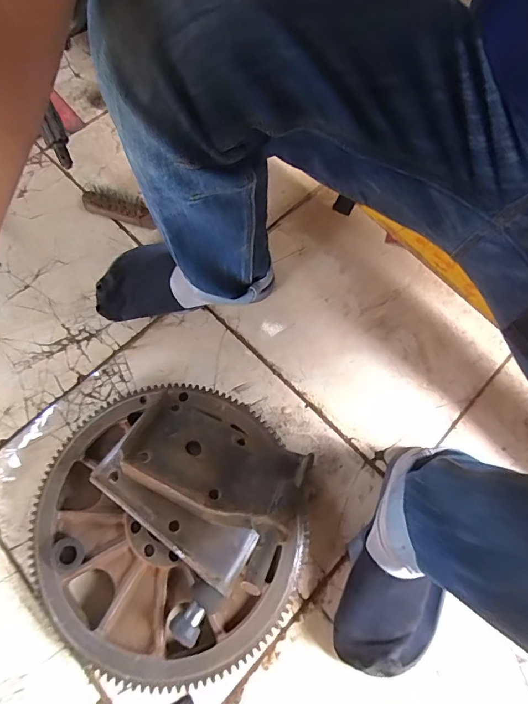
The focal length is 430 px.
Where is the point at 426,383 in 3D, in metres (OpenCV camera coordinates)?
(0.227, 0.042, 0.645)

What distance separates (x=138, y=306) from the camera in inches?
23.63

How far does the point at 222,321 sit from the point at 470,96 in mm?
419

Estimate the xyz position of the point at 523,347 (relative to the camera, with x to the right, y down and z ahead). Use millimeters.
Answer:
(172, -5, 308)

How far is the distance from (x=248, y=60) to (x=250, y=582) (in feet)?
1.308

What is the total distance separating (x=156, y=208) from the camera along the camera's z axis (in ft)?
1.239

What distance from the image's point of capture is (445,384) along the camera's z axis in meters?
0.648

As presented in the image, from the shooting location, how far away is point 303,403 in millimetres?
617

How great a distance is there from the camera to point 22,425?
56.7cm

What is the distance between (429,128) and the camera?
0.322 meters

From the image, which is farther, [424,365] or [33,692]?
[424,365]

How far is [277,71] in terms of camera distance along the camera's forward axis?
0.241 metres

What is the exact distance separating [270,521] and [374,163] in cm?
33.3

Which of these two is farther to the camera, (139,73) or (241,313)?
(241,313)

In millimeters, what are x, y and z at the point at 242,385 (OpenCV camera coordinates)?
(-34, 46, 620)

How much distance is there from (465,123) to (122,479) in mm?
476

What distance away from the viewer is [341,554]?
0.560 meters

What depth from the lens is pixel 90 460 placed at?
0.525 m

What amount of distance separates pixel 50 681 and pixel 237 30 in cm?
63.5

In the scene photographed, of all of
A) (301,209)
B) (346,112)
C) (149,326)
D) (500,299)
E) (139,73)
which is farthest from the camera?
(301,209)

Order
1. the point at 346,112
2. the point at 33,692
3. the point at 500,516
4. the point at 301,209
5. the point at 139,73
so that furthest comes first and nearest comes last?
the point at 301,209 > the point at 33,692 > the point at 500,516 > the point at 346,112 > the point at 139,73

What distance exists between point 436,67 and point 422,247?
11.72 inches
